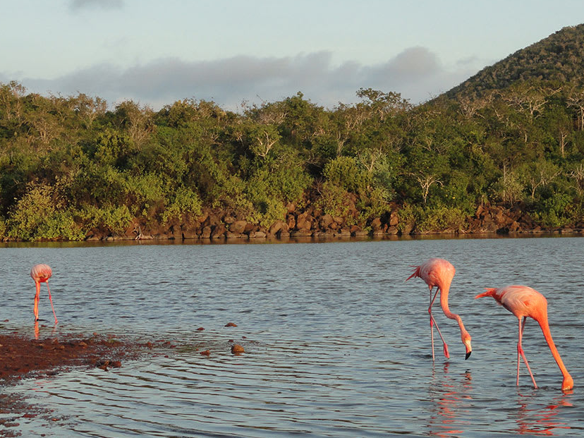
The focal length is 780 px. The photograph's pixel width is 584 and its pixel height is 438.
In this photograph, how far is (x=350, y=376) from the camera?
11782mm

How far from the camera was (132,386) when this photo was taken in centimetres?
1104

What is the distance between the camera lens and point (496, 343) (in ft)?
48.3

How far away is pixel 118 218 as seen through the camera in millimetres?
66631

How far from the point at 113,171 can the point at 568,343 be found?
57993mm

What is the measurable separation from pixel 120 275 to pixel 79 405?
2177 cm

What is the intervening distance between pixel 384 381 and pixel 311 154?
66951 millimetres

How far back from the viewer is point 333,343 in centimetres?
1502

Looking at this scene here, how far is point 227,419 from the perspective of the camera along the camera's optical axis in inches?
365

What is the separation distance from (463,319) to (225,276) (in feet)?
45.6

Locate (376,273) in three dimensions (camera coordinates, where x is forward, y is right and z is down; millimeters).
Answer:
(31504, 3426, 2191)

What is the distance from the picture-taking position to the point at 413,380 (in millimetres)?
11548

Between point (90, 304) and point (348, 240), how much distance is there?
139 feet

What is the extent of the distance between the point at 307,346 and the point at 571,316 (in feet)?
23.9

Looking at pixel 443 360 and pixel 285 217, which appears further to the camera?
pixel 285 217

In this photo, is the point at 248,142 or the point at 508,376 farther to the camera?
the point at 248,142

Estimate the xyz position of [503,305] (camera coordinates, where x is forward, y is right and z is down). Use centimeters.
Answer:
(1172, 317, 129)

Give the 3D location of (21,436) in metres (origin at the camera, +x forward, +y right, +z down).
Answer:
(8.28, -2.90, 2.33)

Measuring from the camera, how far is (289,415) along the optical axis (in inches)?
372

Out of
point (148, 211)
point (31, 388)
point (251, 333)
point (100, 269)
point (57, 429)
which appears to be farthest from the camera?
point (148, 211)

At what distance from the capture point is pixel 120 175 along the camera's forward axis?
68395 millimetres

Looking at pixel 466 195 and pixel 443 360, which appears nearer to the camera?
pixel 443 360

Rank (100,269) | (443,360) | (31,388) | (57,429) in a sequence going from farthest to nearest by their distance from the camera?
(100,269) → (443,360) → (31,388) → (57,429)
